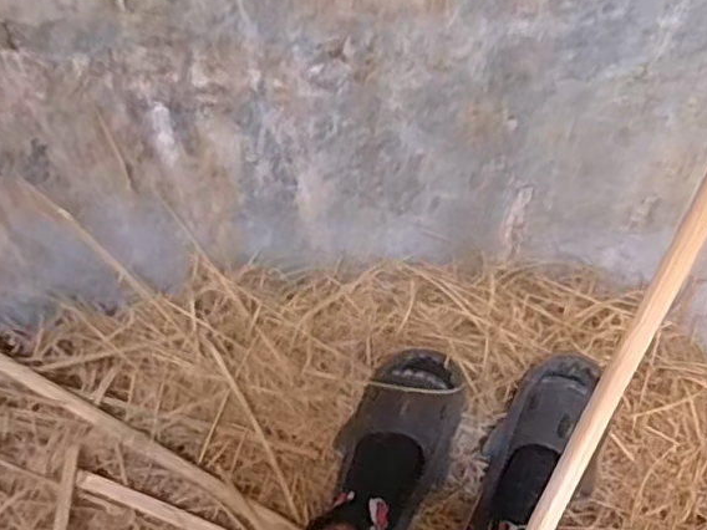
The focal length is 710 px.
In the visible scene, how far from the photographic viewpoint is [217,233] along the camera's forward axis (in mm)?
953

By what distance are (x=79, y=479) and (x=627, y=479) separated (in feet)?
2.32

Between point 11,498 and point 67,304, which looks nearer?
point 11,498

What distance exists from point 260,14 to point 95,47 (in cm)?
17.1

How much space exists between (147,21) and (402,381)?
0.47 m

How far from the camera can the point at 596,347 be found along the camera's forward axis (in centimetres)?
91.7

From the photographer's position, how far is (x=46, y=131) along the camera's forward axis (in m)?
0.86

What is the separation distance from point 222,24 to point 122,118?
6.57 inches

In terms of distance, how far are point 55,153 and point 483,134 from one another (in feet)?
1.59

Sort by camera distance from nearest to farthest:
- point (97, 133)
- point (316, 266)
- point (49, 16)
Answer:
1. point (49, 16)
2. point (97, 133)
3. point (316, 266)

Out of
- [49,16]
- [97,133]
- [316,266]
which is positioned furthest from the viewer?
[316,266]

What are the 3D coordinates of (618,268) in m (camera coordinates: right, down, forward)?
(0.374, 0.007, 0.972)

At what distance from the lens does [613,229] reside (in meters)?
0.92

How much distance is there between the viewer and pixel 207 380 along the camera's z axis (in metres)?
0.94

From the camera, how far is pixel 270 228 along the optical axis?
0.95 metres

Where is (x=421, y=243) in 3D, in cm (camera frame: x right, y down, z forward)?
(9.4, -2.3, 95.0)

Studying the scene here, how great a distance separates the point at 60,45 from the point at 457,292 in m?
0.51

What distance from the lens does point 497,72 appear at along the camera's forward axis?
78.0 centimetres

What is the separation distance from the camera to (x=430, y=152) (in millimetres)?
854

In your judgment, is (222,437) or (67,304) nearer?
(222,437)

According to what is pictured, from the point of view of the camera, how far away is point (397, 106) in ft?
2.67

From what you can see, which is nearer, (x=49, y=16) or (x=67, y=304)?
(x=49, y=16)

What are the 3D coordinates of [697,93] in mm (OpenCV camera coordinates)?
(379, -183, 781)
